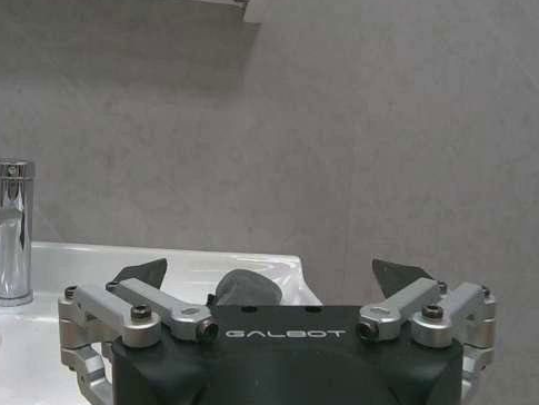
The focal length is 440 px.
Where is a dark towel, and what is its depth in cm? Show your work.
Location: (246, 287)
Edges: (215, 288), (279, 287)
Span in the image = sqrt((279 - 215)**2 + (288 - 287)**2) = 64 px
Physical span ~ 8.3 cm
Depth = focal length * physical span / span in the image = 440 * 8.3 / 64 = 57.1 cm
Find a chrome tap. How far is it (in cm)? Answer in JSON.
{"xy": [11, 233], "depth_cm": 56.3}
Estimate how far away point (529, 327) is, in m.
0.738
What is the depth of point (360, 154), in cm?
70.6
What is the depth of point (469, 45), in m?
0.727
